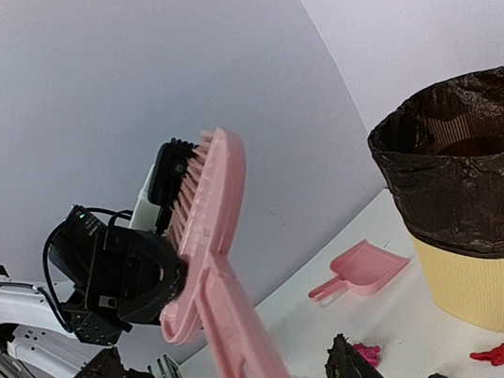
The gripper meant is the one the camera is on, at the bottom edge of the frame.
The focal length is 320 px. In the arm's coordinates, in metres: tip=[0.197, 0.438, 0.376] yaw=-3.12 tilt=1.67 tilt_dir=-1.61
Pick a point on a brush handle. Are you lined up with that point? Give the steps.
Brush handle: pixel (242, 352)
Spot straight below the gripper: below the picture
Offset right in the picture ≈ 0.006 m
Offset up in the picture ≈ 0.004 m
Picture right, in the arm's axes = (cos(yaw), sin(yaw)) = (cos(-3.12), sin(-3.12)) = (-1.000, -0.022)
Picture up, in the arm's axes = (-sin(yaw), cos(yaw)) = (0.022, -1.000)
Move = offset right × picture right + offset up × picture up = 0.006 × (-1.000, -0.022) + 0.004 × (0.022, -1.000) = (-0.006, -0.004) m
Goal = tip + move = (0.197, 0.438) + (-0.006, -0.004) = (0.191, 0.434) m
Distance to move = √((-0.006)² + (-0.004)²) = 0.007 m
Lined up (within 0.02 m)? 0.007 < 0.02, so yes
